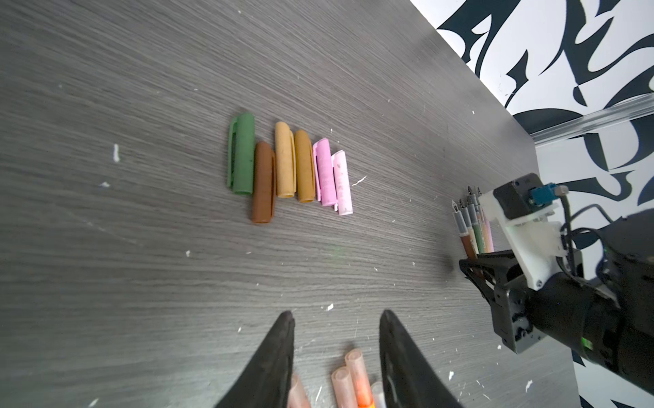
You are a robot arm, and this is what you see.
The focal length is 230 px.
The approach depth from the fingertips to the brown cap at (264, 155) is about 11 cm.
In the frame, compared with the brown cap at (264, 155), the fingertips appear lower.
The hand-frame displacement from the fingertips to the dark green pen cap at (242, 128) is 7 cm to the left, 5 cm up and 11 cm forward.
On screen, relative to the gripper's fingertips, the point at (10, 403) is lower.
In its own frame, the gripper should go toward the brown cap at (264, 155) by 5 cm to the left and 3 cm up.
